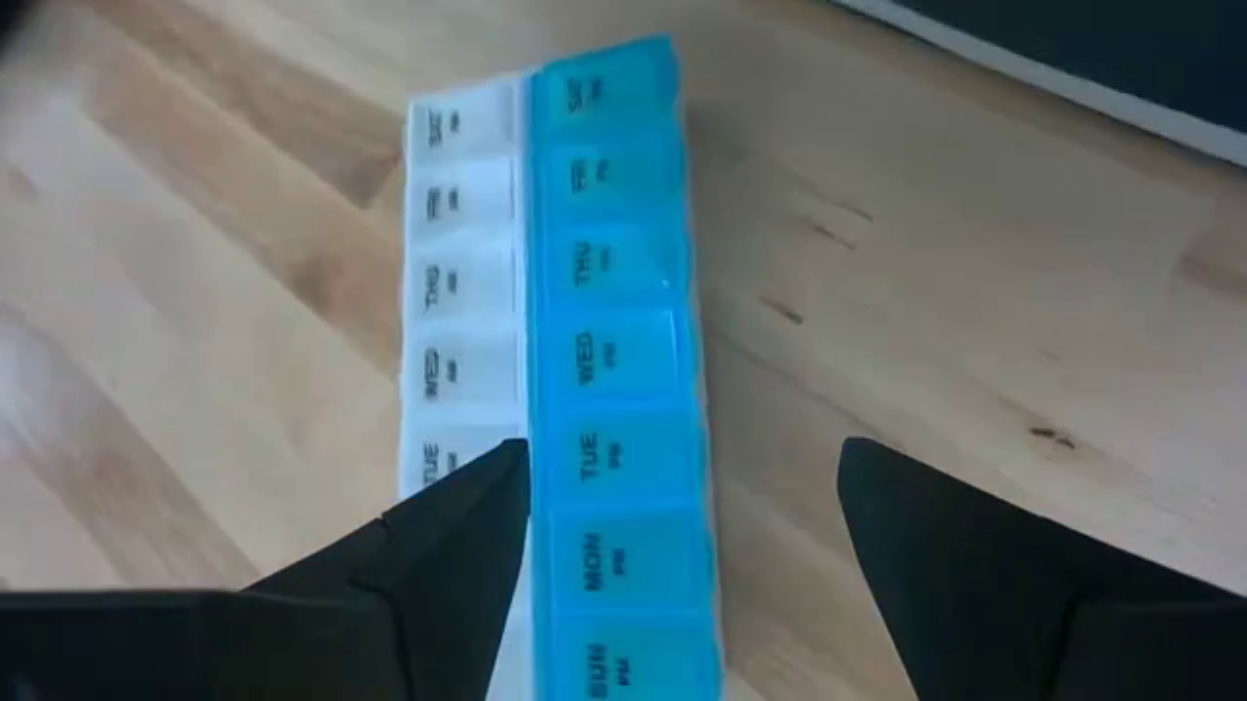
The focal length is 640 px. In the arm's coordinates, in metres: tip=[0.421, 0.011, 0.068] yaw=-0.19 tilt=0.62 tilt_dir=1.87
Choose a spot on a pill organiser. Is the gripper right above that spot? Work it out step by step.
Pill organiser: at (552, 339)
Spot straight below the gripper: (750, 466)
Offset right in the image ≈ -0.049 m
Offset up in the image ≈ 0.034 m
Image right, in the arm's axes = (cos(yaw), sin(yaw)) = (cos(-0.19), sin(-0.19)) = (0.982, -0.189)
Image up, in the arm's axes = (-sin(yaw), cos(yaw)) = (0.189, 0.982)
Move = offset right × image right + offset up × image up = -0.049 × (0.982, -0.189) + 0.034 × (0.189, 0.982) = (-0.042, 0.043) m
Goal = tip + move = (0.421, 0.011) + (-0.042, 0.043) = (0.379, 0.054) m
Length of the move = √((-0.042)² + 0.043²) = 0.060 m
Lined up (within 0.02 m)? 0.060 ≥ 0.02, so no
